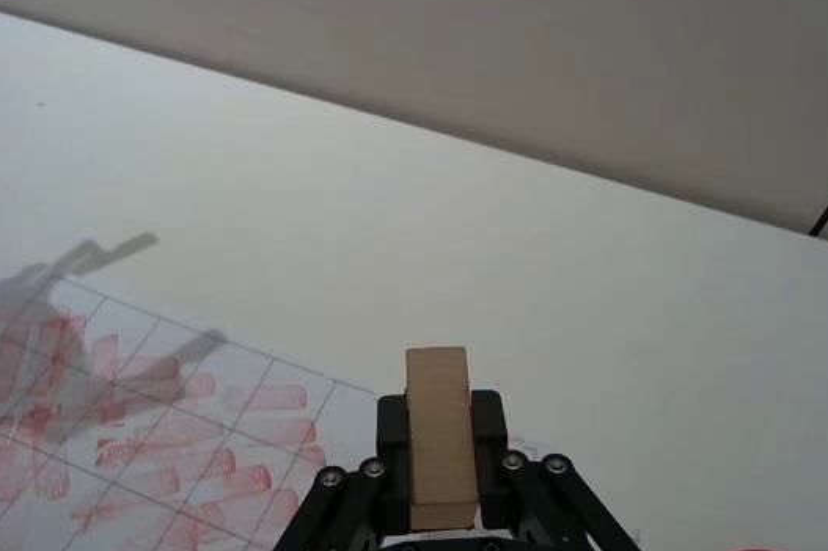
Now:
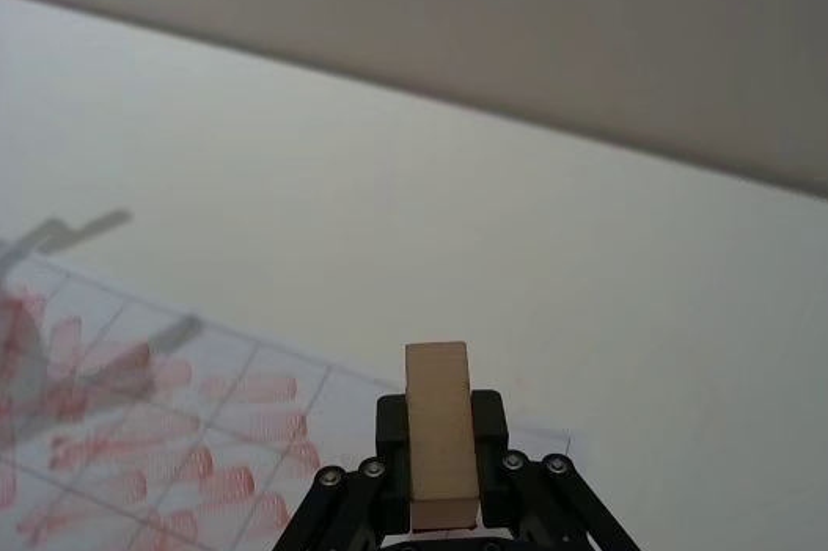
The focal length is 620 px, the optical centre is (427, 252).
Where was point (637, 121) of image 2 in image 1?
[610, 155]
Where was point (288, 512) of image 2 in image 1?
[297, 507]
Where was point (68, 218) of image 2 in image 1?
[101, 241]
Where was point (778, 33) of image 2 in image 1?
[732, 84]
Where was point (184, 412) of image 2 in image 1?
[210, 417]
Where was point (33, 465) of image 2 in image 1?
[82, 462]
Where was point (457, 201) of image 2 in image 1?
[447, 231]
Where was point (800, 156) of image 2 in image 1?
[754, 190]
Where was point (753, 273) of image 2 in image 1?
[705, 298]
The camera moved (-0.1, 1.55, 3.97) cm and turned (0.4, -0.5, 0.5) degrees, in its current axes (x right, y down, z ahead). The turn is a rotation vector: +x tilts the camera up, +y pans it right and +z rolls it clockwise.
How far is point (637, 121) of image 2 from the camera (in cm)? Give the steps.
In image 1: (610, 155)
Lens distortion: small
Corrected for the turn = (610, 155) rotated by (-0.4, 0.5, -0.5) degrees = (615, 158)
Shift in y = 158 - 121 = 37 px
Pixels from centre = 158 - 252 = -94 px
Depth = (focal length * move down - pixels from centre * move ahead) / shift = (620 * 1.55 - (-94) * 3.97) / 37 = (961 - (-373.18)) / 37 = 1334.18 / 37 = 36.1 cm
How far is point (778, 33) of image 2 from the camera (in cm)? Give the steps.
In image 1: (732, 84)
Lens distortion: small
Corrected for the turn = (732, 84) rotated by (-0.4, 0.5, -0.5) degrees = (737, 85)
Shift in y = 85 - 33 = 52 px
Pixels from centre = 85 - 252 = -167 px
Depth = (focal length * move down - pixels from centre * move ahead) / shift = (620 * 1.55 - (-167) * 3.97) / 52 = (961 - (-662.99)) / 52 = 1623.99 / 52 = 31.2 cm
